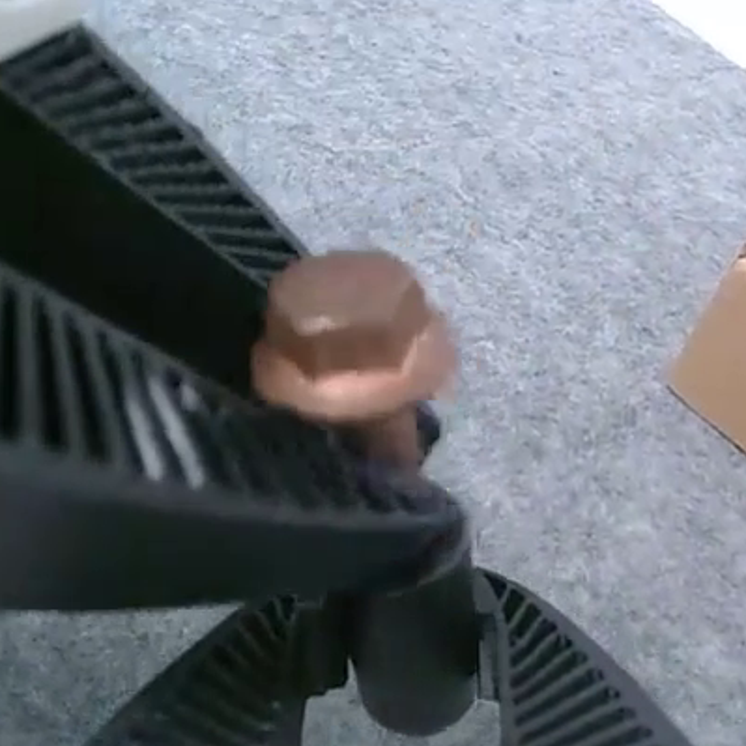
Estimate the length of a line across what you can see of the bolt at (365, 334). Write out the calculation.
Real size ≈ 1.9 cm
Edges: (325, 421), (400, 260)
Apparent size = sqrt((400 - 325)^2 + (421 - 260)^2) = 178 px
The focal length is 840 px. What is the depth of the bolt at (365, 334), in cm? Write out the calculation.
Depth = focal length * real size / apparent size = 840 * 1.9 / 178 = 9.0 cm
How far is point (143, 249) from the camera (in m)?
0.10
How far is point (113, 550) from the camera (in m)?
0.07
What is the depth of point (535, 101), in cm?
45.1
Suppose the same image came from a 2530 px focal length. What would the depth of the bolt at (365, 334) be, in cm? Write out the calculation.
Depth = focal length * real size / apparent size = 2530 * 1.9 / 178 = 27.0 cm
